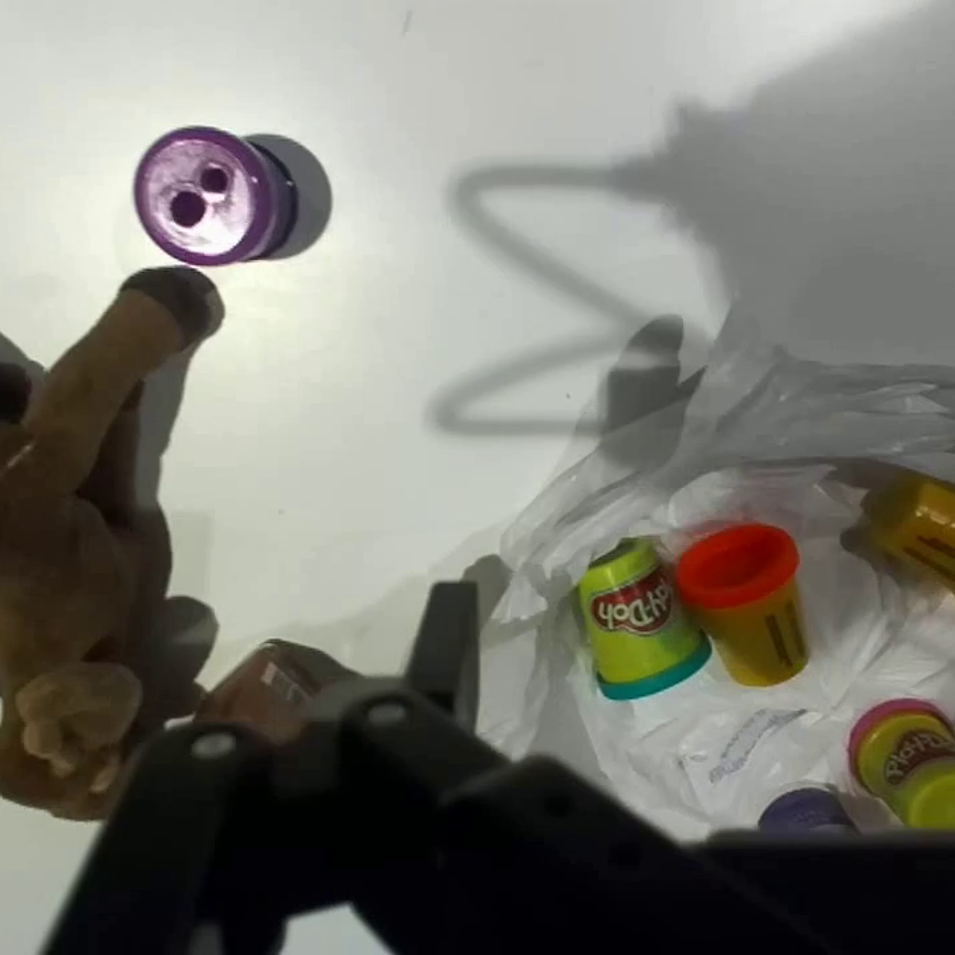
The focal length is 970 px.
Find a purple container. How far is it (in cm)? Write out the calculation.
Position in the image: (215, 190)
Edge pixels: (204, 127), (224, 263)
Span in pixels = sqrt((224 - 204)^2 + (263 - 127)^2) = 137 px
True span ≈ 4.3 cm
Distance = focal length * true span / span in pixels = 970 * 4.3 / 137 = 30.4 cm
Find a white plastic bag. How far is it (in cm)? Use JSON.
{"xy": [787, 426], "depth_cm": 34.1}
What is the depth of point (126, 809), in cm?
9.7
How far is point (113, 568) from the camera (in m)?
0.369
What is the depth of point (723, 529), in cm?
41.6
